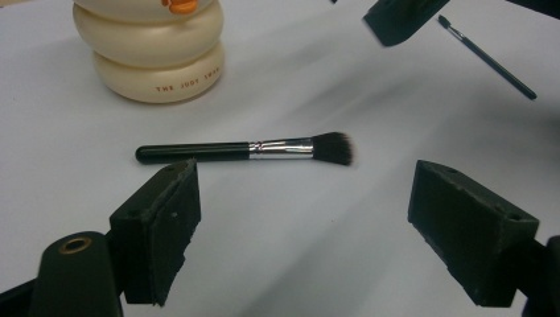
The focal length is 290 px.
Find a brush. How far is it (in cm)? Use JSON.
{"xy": [245, 149], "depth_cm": 20.0}
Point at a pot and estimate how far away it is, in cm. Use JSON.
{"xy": [152, 53], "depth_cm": 18.9}
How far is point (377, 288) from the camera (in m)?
0.161
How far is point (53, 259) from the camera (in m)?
0.057
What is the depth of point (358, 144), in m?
0.228
